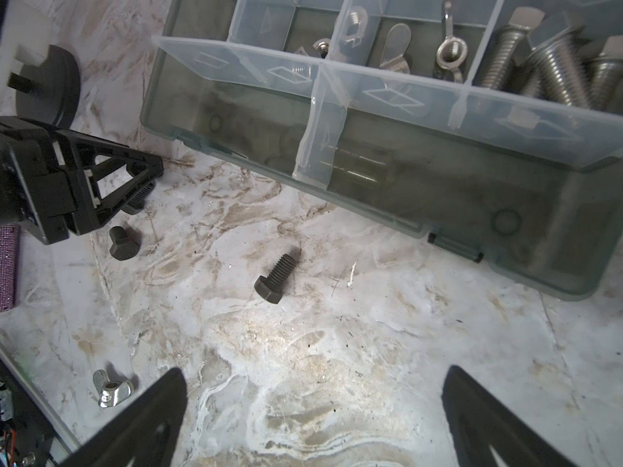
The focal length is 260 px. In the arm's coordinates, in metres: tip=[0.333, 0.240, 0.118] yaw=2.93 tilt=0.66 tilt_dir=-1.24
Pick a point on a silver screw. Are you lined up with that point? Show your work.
Silver screw: at (527, 16)
Spot straight below the gripper: (368, 320)
Error right in the picture ≈ 0.091 m
Error up in the picture ≈ 0.158 m
Picture right, in the arm's axes = (cos(yaw), sin(yaw)) = (cos(2.93), sin(2.93)) = (-0.978, 0.210)
Picture up, in the arm's axes = (-sin(yaw), cos(yaw)) = (-0.210, -0.978)
Move = error right * picture right + error up * picture up = 0.091 * (-0.978, 0.210) + 0.158 * (-0.210, -0.978) = (-0.122, -0.135) m
Target = tip + move = (0.333, 0.240) + (-0.122, -0.135) = (0.211, 0.105) m
Distance to move = sqrt((-0.122)^2 + (-0.135)^2) = 0.182 m
Lined up (within 0.02 m)? 0.182 >= 0.02, so no
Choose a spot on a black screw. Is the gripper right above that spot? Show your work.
Black screw: at (267, 286)
Spot straight below the gripper: (368, 320)
Error right in the picture ≈ -0.071 m
Error up in the picture ≈ 0.022 m
Picture right, in the arm's axes = (cos(yaw), sin(yaw)) = (cos(2.93), sin(2.93)) = (-0.978, 0.210)
Picture up, in the arm's axes = (-sin(yaw), cos(yaw)) = (-0.210, -0.978)
Move = error right * picture right + error up * picture up = -0.071 * (-0.978, 0.210) + 0.022 * (-0.210, -0.978) = (0.065, -0.036) m
Target = tip + move = (0.333, 0.240) + (0.065, -0.036) = (0.398, 0.204) m
Distance to move = sqrt(0.065^2 + (-0.036)^2) = 0.074 m
Lined up (within 0.02 m)? 0.074 >= 0.02, so no
